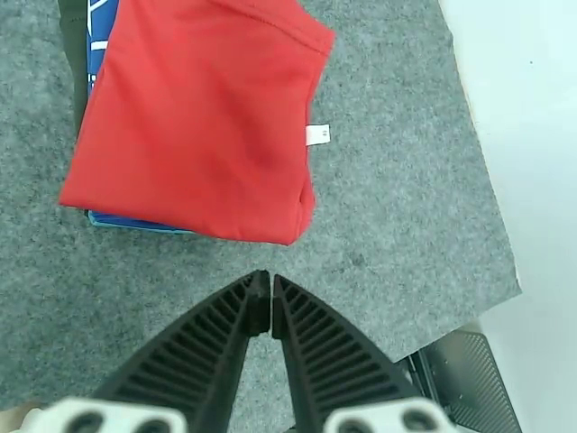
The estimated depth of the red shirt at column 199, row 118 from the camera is 25.6 cm.
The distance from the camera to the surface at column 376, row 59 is 41.1 cm.
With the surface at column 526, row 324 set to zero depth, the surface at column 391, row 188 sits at -33.8 cm.
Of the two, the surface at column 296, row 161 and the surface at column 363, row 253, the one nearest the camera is the surface at column 296, row 161.
